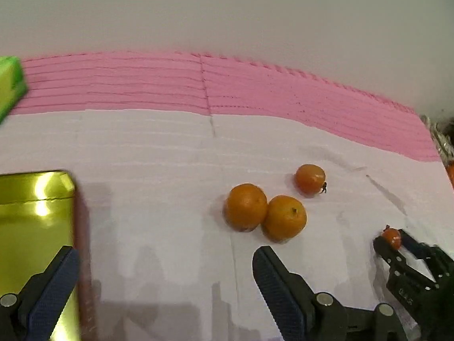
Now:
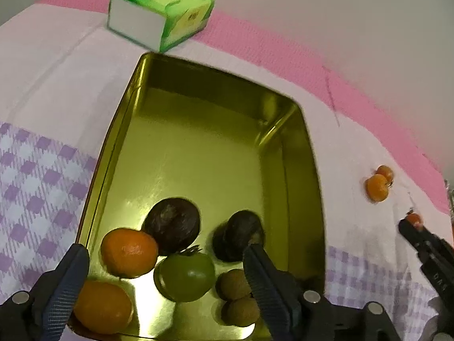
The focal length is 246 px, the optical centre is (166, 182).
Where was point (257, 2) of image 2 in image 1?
[84, 23]
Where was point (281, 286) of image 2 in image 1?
on the gripper
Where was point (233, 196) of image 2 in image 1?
hidden
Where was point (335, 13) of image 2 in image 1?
out of view
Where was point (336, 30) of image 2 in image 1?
[192, 4]
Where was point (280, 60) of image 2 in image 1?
[122, 81]
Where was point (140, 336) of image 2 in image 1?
out of view
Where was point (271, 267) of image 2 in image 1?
on the gripper
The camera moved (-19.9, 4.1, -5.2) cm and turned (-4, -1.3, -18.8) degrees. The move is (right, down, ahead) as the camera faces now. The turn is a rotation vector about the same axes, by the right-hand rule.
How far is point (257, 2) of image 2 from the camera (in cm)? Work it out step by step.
Match in image 1: (84, 23)
Lens distortion: too large to triangulate
Depth by eye ≈ 34.2 cm
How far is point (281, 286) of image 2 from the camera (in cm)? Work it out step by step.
Match in image 1: it moves with the camera, so can't triangulate
Depth by eye ≈ 7.6 cm
